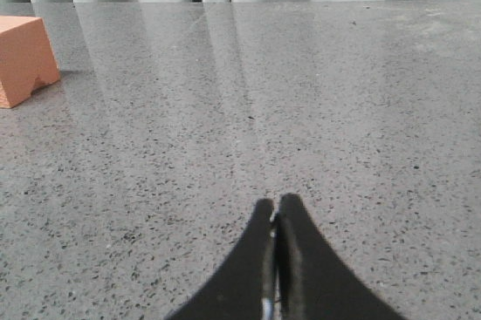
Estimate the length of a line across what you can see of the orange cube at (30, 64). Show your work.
Actual size ~ 6.8 cm
Endpoints: (30, 17), (30, 96)
Size in pixels = 96 - 17 = 79 px
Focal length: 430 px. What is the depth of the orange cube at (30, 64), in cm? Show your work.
Depth = focal length * actual size / size in pixels = 430 * 6.8 / 79 = 37.0 cm
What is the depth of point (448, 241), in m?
0.210
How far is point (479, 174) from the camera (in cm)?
25.5
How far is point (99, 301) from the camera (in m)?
0.187
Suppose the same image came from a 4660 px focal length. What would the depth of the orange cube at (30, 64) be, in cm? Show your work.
Depth = focal length * actual size / size in pixels = 4660 * 6.8 / 79 = 401.1 cm
